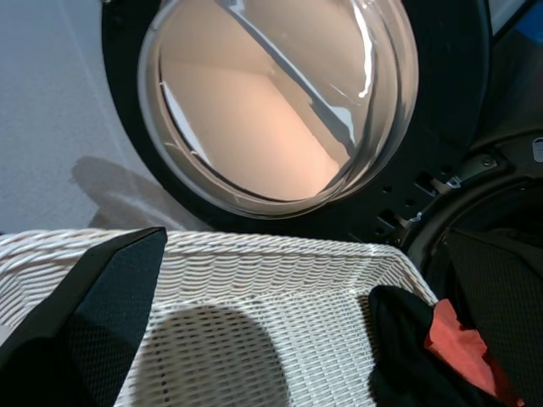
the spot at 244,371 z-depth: 27.2 cm
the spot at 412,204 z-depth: 39.9 cm
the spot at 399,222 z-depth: 42.7 cm
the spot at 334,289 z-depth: 41.0 cm
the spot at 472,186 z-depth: 38.9 cm
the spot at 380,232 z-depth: 43.5 cm
